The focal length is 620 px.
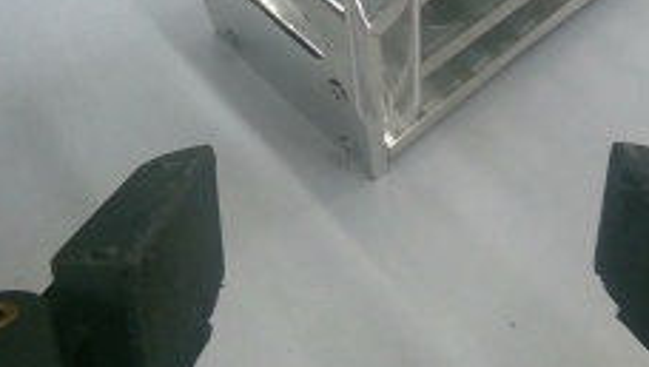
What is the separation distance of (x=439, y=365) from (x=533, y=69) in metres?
0.120

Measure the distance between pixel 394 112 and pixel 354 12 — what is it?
0.051 metres

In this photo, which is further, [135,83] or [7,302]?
[135,83]

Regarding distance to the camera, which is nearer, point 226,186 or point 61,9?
point 226,186

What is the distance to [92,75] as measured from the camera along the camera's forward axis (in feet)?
0.845

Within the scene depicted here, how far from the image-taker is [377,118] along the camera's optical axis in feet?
0.622

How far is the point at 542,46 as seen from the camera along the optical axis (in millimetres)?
238

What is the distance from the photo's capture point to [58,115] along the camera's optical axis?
24.9 centimetres

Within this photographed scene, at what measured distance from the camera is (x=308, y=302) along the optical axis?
0.640 feet

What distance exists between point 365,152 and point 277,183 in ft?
0.114

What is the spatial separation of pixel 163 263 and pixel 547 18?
0.191m

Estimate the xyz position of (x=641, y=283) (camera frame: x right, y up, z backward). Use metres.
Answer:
(0.046, -0.015, -0.087)

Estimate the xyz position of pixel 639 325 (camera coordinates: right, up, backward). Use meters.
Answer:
(0.047, -0.021, -0.088)

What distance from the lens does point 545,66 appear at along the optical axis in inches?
9.16

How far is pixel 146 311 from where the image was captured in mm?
74

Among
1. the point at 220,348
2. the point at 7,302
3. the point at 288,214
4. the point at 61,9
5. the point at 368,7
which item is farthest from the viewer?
the point at 61,9

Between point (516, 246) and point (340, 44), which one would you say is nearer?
point (340, 44)

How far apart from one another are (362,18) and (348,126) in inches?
2.04

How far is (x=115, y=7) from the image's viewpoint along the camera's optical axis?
278 mm

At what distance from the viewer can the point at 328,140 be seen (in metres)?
0.226

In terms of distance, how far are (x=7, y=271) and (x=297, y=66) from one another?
0.119m

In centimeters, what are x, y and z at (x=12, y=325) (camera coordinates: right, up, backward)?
(-3.4, -1.6, -7.0)

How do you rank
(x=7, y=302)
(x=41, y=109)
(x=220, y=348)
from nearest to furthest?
(x=7, y=302), (x=220, y=348), (x=41, y=109)
